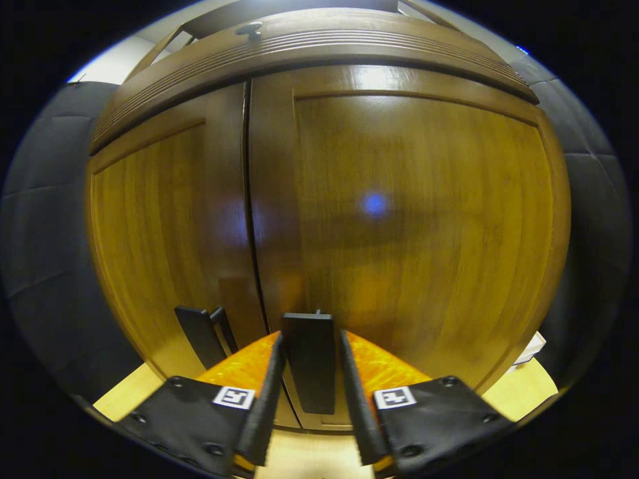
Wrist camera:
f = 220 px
How far from the camera would you say the spot at pixel (298, 89) is, in mm? -> Somewhere near 102 millimeters.
I'd like the distance from the camera to the spot at pixel (230, 298). Report lengths in mm. -> The depth is 142 millimeters.
Is the gap between the camera and the spot at pixel (402, 225) smaller than 180 millimeters? -> yes
what is distance of the spot at pixel (205, 231) to the camera
Report lengths in mm. -> It's roughly 131 millimeters from the lens.
From this vantage point, how far off is the spot at pixel (397, 118), in mm? -> Depth: 102 millimeters.
